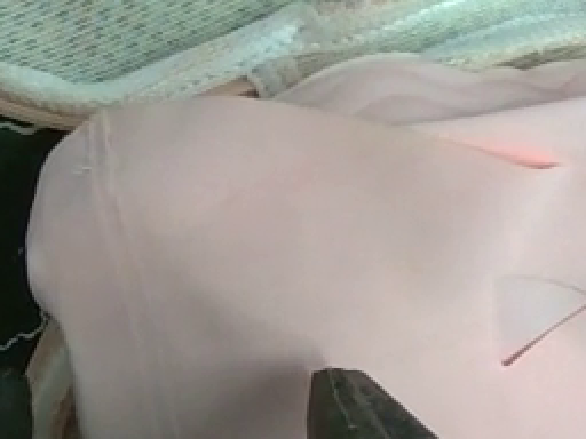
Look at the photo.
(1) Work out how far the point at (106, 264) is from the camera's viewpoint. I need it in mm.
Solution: 149 millimetres
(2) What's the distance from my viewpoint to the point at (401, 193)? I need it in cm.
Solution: 16.0 centimetres
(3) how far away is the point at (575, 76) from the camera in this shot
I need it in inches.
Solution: 7.0 inches
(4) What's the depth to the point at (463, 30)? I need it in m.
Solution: 0.175 metres
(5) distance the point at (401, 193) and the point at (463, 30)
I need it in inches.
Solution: 1.3 inches
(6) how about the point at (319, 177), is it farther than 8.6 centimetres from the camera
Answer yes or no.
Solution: yes
